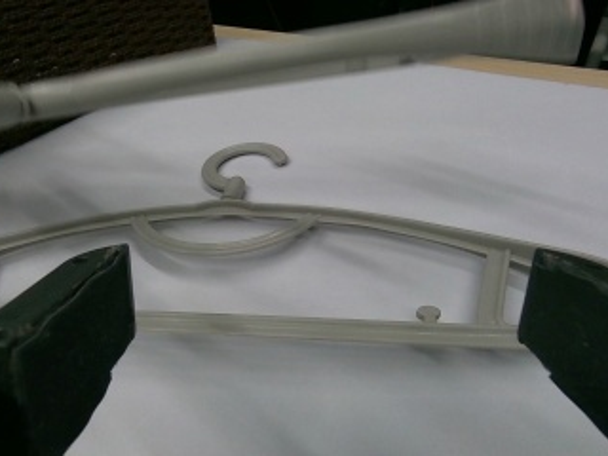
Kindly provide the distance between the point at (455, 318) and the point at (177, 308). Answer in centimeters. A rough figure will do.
Estimated: 14 cm.
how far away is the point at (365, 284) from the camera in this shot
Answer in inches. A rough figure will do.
The point at (365, 284) sits about 9 in away.
